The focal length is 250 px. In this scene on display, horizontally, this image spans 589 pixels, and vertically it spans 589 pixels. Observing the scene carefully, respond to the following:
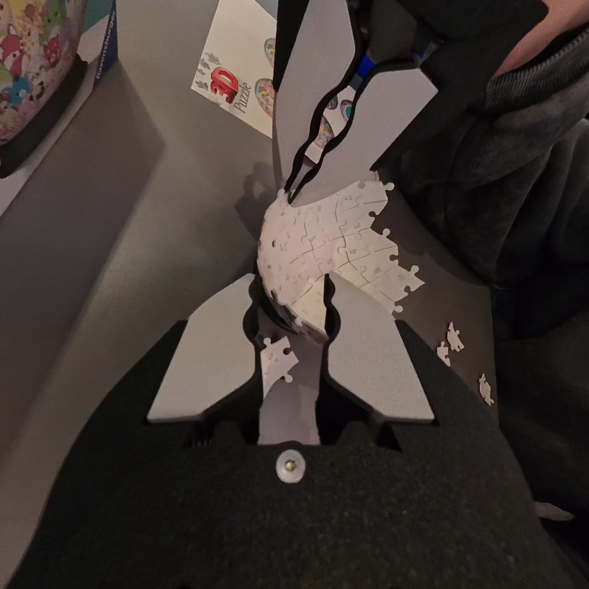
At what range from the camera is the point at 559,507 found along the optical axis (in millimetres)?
299

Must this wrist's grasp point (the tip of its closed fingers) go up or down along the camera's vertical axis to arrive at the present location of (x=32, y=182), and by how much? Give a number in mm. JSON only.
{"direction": "up", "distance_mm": 50}

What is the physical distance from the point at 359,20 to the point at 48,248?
18.5cm

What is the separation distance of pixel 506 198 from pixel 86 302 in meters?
0.380

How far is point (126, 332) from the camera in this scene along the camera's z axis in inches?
5.58

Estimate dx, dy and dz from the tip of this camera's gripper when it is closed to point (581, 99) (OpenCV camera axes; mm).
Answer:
(198, -124, 26)

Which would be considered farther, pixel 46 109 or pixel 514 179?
pixel 514 179

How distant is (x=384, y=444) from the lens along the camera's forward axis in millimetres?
64

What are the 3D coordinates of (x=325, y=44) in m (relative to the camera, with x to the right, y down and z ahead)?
(0.013, -0.107, 0.106)

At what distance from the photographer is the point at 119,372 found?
0.137m

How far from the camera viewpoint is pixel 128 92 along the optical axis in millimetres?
167

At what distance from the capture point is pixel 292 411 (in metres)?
0.187

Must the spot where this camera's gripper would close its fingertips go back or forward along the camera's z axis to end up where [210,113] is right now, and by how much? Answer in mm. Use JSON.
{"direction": "forward", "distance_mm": 55}

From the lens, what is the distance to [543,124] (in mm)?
184

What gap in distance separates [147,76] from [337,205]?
16.4 cm

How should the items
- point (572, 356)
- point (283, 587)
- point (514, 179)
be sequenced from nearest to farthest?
point (283, 587) → point (514, 179) → point (572, 356)

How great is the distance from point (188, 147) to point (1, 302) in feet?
0.474

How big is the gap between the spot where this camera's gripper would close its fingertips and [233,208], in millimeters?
89

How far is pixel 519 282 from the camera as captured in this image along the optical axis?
1.370ft

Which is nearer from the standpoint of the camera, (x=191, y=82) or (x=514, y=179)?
(x=191, y=82)

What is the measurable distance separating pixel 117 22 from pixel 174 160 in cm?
10.2

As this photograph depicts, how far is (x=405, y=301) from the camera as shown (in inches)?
11.44

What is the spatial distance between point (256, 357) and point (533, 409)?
17.24 inches

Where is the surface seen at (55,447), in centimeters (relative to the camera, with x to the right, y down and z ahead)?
(-11.4, 7.3, 11.8)

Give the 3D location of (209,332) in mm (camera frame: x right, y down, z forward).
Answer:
(-30, 14, 87)

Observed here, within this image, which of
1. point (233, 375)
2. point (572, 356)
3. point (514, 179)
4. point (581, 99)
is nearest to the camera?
point (233, 375)

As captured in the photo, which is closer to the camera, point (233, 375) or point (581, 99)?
point (233, 375)
